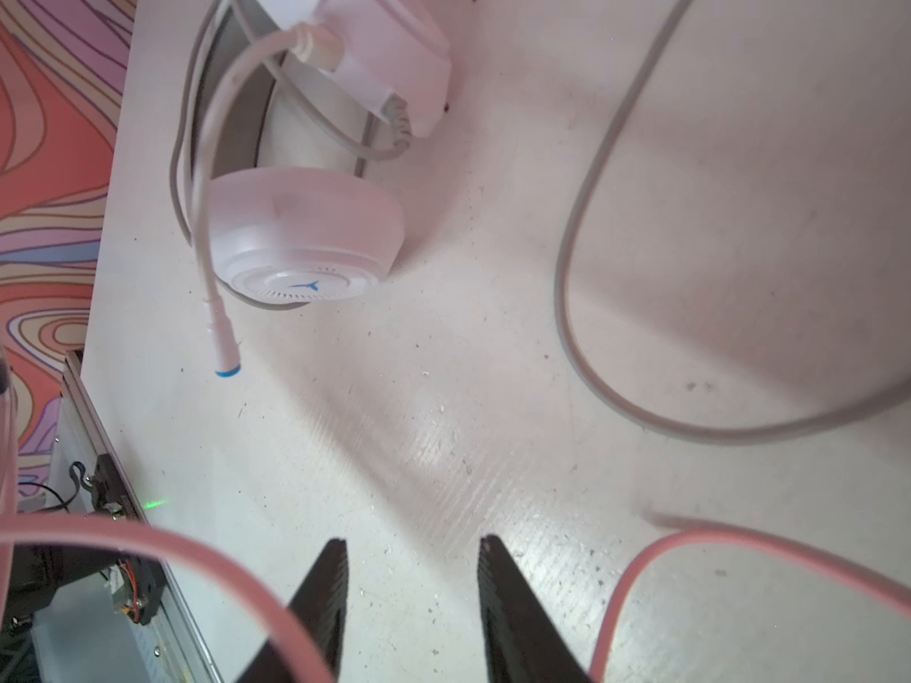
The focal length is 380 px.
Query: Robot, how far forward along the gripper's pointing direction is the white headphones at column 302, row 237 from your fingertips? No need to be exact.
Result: 9 cm
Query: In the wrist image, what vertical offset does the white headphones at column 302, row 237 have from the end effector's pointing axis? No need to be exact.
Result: 5 cm up
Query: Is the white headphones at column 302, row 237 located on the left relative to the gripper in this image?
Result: yes
